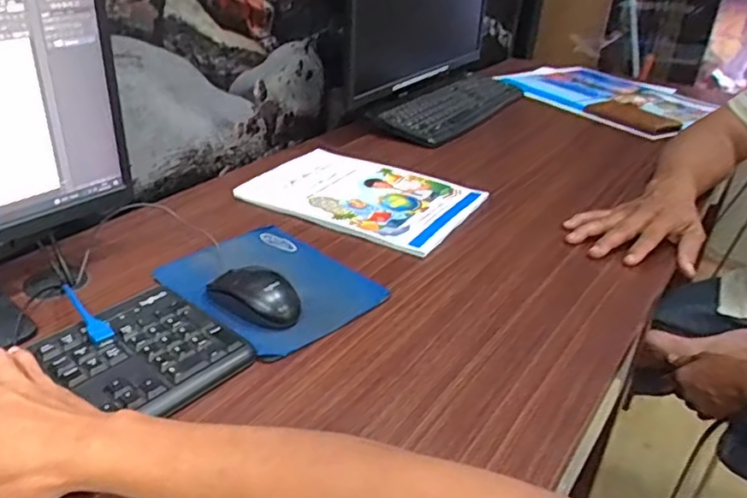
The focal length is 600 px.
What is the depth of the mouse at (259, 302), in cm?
60.2
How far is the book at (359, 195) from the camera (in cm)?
84.0
